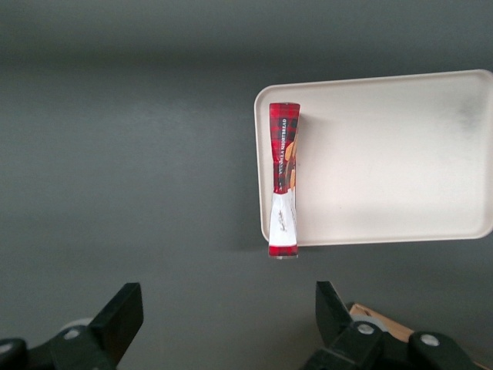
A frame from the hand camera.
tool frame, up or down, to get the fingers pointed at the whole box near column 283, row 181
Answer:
You'd move up.
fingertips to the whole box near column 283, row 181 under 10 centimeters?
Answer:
No.
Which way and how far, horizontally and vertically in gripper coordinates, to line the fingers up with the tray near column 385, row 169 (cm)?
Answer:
The gripper should go 23.5 centimeters right and 3.0 centimeters up.
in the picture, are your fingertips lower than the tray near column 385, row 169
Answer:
Yes.
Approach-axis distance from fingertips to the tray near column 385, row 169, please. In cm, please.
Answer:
Looks like 32.5 centimeters.
